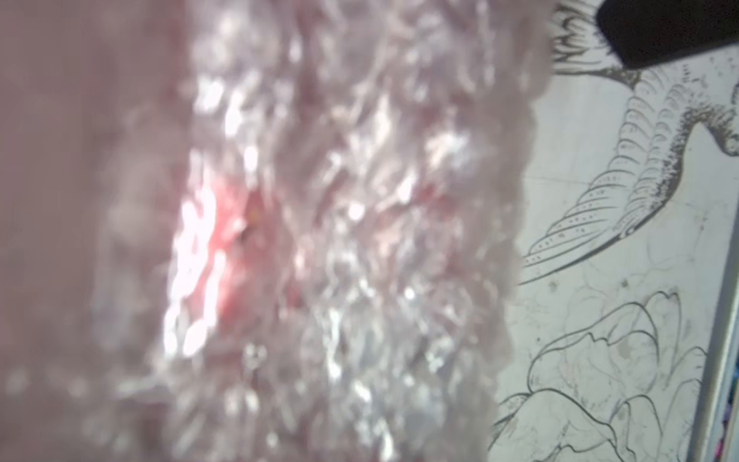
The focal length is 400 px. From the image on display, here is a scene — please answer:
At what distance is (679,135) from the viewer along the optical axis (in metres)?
0.156

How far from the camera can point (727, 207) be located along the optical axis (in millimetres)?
178

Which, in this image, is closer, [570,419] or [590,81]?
[590,81]

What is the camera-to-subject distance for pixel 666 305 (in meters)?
0.172

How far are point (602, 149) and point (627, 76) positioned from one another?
2.3cm

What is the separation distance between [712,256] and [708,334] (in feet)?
0.105

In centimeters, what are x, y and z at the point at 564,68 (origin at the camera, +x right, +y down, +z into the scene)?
(5.6, -4.5, 12.6)

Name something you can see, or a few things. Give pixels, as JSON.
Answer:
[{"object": "bubble wrap", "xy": [316, 237]}]

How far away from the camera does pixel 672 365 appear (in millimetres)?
181

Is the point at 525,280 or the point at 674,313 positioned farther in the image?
the point at 674,313

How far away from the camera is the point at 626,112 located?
0.141 meters

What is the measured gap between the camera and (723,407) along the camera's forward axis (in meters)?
0.205

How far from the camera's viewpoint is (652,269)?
0.164 meters

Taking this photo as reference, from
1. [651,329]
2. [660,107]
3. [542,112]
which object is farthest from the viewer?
[651,329]

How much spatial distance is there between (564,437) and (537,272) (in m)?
0.063

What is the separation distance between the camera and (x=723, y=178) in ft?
0.568

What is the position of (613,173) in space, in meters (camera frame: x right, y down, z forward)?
(0.078, -0.018, 0.144)
